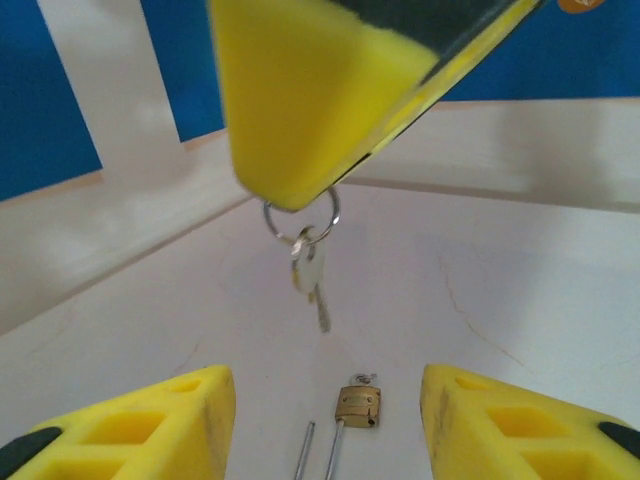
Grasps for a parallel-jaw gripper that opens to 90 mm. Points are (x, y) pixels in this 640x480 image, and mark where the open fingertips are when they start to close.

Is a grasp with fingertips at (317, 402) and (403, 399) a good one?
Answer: Yes

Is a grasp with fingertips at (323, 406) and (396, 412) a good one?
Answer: Yes

